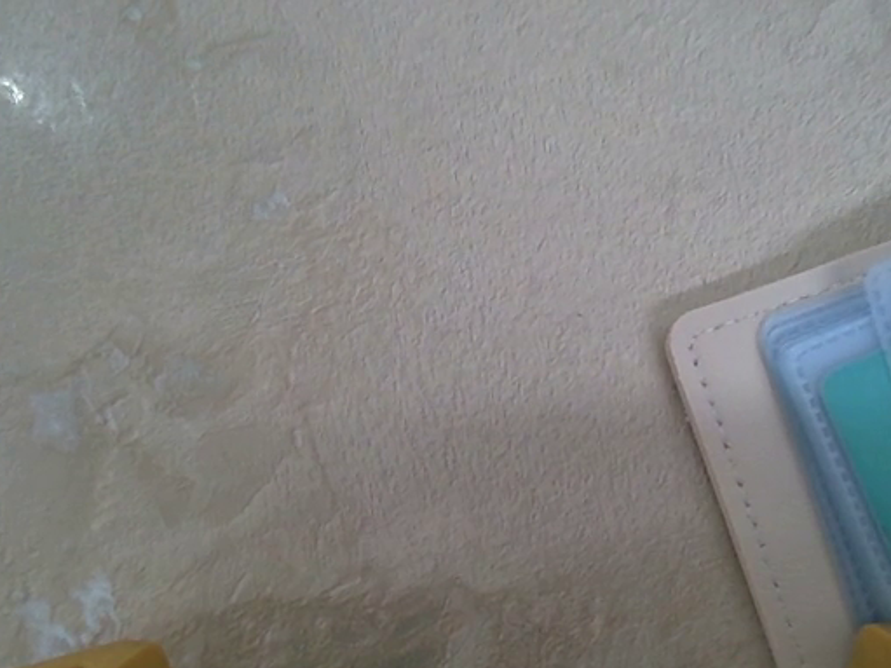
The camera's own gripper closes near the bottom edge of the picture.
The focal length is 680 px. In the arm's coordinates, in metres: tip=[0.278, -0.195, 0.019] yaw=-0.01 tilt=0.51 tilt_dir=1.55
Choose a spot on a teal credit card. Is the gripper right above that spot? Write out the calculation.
Teal credit card: at (890, 499)
Going straight down, the gripper lands at: (502, 653)
Offset right in the image ~ 0.053 m
Offset up in the image ~ 0.023 m
Image right, in the arm's axes = (cos(yaw), sin(yaw)) = (cos(-0.01), sin(-0.01)) = (1.000, -0.010)
Image up, in the arm's axes = (-sin(yaw), cos(yaw)) = (0.010, 1.000)
Move = offset right * image right + offset up * image up = 0.053 * (1.000, -0.010) + 0.023 * (0.010, 1.000) = (0.053, 0.022) m
Goal = tip + move = (0.278, -0.195) + (0.053, 0.022) = (0.331, -0.173) m
Distance to move = sqrt(0.053**2 + 0.022**2) = 0.057 m
Lined up (within 0.02 m)? 0.057 >= 0.02, so no
